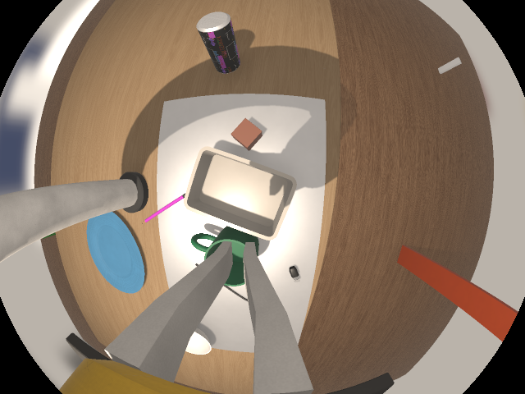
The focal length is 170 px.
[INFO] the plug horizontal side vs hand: right
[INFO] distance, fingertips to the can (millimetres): 294
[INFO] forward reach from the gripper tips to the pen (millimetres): 173
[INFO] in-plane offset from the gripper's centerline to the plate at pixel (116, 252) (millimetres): 368 left / 120 down
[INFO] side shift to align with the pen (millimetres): 173 left
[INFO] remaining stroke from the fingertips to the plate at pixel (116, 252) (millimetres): 180
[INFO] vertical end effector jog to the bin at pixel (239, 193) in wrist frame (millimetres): 35 up
